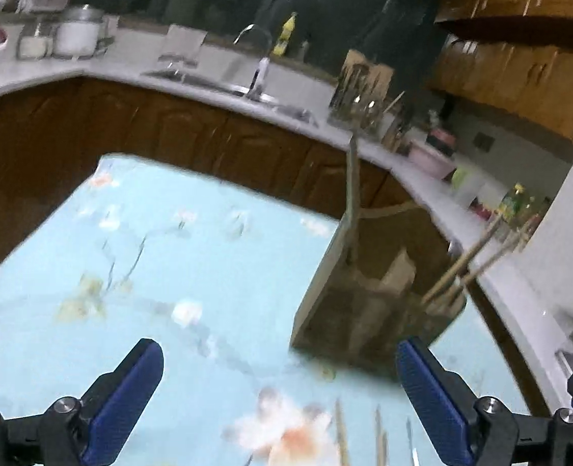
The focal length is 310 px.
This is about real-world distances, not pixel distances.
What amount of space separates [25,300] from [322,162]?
1194 mm

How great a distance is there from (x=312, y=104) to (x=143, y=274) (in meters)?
1.567

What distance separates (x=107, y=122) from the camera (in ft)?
3.770

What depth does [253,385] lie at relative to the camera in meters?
0.267

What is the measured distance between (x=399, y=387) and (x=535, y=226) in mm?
1065

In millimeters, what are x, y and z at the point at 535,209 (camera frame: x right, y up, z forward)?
(1025, 115, 992)

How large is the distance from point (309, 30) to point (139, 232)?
1716 millimetres

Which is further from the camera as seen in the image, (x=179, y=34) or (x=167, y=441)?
(x=179, y=34)

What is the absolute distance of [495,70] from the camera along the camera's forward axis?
1.054 metres

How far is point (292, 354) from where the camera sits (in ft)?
1.039

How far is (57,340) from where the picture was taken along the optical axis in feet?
0.696

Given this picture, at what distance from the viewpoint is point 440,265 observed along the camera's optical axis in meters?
0.320

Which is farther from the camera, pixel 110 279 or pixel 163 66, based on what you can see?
pixel 163 66

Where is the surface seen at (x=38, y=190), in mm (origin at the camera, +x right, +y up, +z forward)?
(-1047, 200, 1024)

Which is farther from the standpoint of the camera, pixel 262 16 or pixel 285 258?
pixel 262 16

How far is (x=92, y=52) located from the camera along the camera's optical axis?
4.140ft

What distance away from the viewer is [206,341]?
0.288 m

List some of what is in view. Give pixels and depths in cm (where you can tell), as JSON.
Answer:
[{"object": "sink", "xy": [236, 90]}, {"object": "floral blue tablecloth", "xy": [170, 327], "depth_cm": 28.4}, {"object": "wooden utensil holder", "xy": [374, 312], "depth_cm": 28.6}, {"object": "white L-shaped counter", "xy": [118, 73], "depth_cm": 108.2}]
